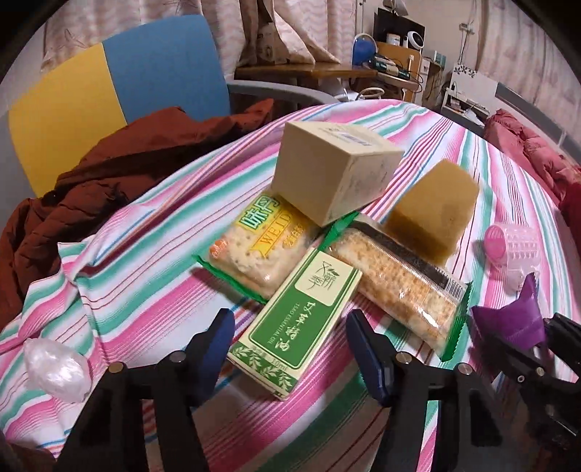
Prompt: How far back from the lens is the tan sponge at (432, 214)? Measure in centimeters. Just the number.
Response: 11.6

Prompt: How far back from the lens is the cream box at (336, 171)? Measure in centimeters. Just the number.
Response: 11.1

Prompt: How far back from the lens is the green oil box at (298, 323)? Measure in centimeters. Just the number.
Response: 9.2

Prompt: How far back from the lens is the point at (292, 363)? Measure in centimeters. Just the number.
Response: 8.2

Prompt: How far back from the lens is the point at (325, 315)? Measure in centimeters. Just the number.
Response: 9.4

